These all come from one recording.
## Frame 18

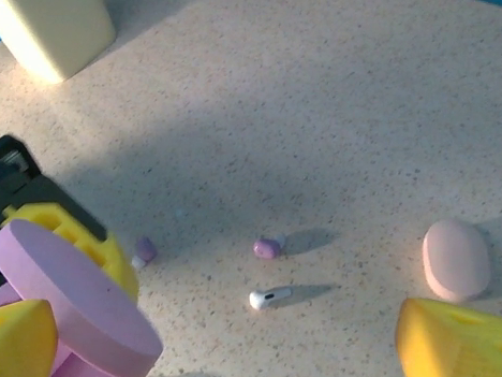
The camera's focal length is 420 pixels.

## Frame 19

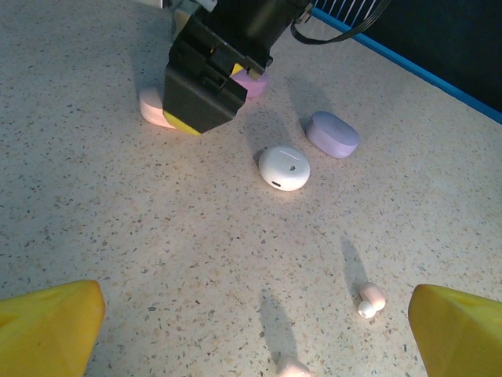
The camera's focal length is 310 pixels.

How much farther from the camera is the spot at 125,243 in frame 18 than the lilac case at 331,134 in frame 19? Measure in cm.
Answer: 6.3 cm
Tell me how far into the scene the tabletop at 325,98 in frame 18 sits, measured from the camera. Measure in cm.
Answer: 44.9 cm
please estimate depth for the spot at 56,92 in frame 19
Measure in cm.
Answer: 29.0 cm
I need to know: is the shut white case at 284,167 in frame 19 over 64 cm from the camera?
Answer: no
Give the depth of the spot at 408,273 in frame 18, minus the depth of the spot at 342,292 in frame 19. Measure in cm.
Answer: 10.0 cm
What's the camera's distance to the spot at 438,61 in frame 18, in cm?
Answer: 45.6 cm
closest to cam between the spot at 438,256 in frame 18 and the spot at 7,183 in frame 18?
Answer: the spot at 7,183 in frame 18
